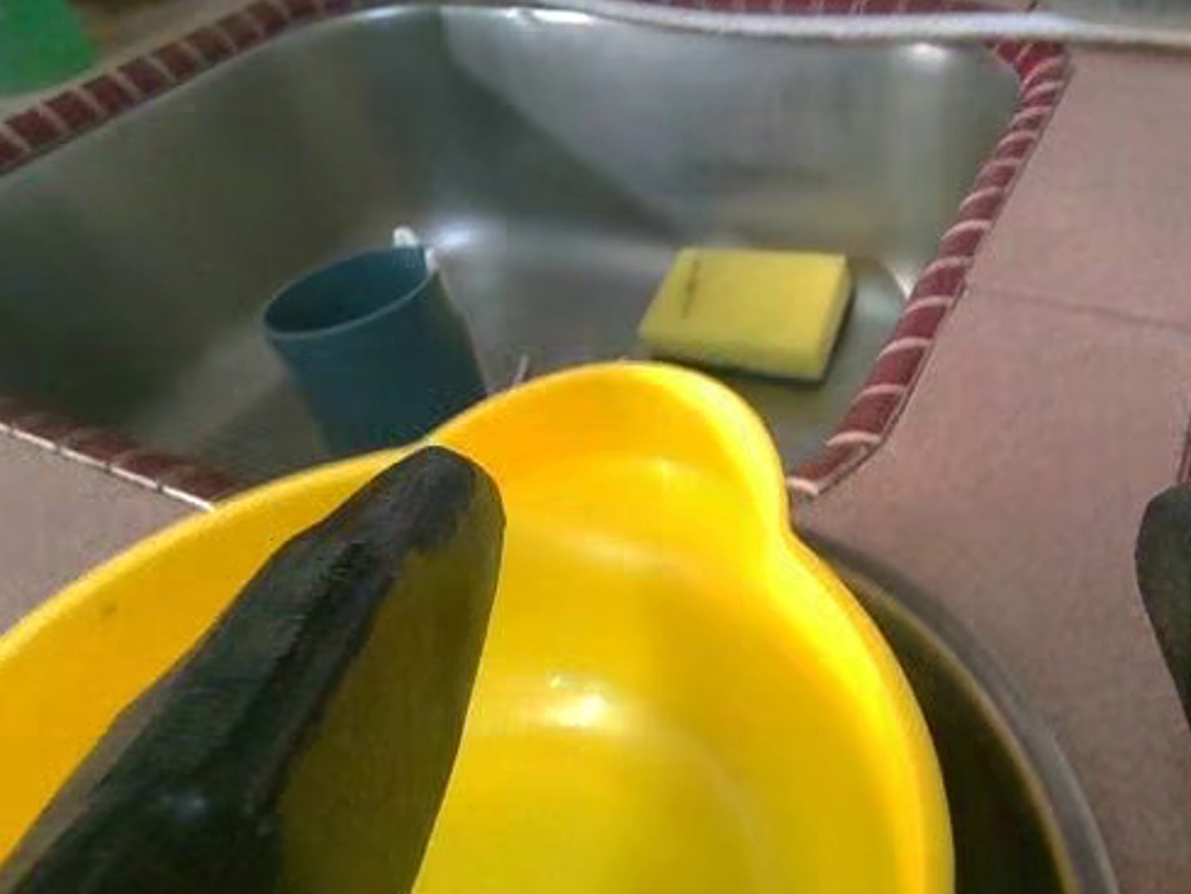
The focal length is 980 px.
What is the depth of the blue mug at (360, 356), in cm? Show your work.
Actual span ≈ 7.2 cm
Endpoints: (300, 387), (454, 310)
Span in pixels = sqrt((454 - 300)^2 + (387 - 310)^2) = 172 px
Distance = focal length * actual span / span in pixels = 980 * 7.2 / 172 = 41.0 cm
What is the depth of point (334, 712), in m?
0.062
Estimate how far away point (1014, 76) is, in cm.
37.1
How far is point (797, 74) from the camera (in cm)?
44.5
